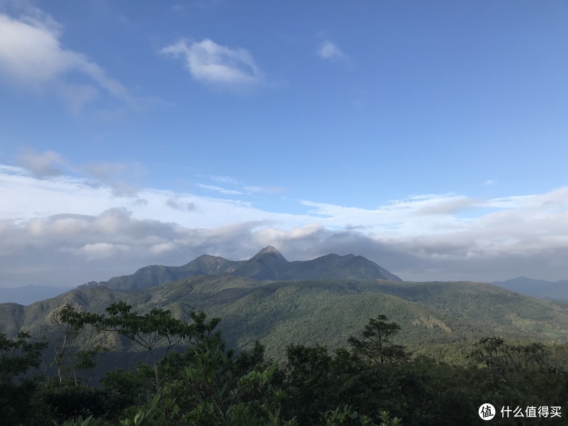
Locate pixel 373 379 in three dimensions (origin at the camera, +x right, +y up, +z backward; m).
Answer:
(4.48, -8.36, -15.84)

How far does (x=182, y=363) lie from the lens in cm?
2289

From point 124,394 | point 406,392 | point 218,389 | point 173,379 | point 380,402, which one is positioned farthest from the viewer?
point 124,394

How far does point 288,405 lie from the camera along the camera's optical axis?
14.0 m

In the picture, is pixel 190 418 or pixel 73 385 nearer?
pixel 190 418

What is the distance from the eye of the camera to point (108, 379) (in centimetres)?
2670

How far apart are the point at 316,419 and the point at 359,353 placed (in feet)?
70.0

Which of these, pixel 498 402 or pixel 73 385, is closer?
pixel 498 402

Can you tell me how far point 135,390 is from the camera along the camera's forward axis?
2236cm

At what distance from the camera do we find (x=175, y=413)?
5.02 meters

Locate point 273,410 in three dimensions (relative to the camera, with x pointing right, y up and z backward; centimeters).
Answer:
(-36, -665, -1062)

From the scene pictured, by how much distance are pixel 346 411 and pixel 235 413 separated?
10.4ft

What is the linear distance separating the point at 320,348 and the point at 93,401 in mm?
15593

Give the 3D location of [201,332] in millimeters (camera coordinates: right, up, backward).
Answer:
(-6171, -8971, -23641)

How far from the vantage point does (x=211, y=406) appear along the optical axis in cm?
505

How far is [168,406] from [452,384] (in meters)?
25.5

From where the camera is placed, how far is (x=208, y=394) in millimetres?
4445

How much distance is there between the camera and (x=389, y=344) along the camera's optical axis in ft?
126

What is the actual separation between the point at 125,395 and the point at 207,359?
2561 centimetres

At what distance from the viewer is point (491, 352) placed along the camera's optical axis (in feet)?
82.3

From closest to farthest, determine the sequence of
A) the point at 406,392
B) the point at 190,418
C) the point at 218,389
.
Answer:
the point at 218,389 < the point at 190,418 < the point at 406,392

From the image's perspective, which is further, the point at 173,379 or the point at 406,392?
the point at 173,379

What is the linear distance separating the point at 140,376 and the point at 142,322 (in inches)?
274
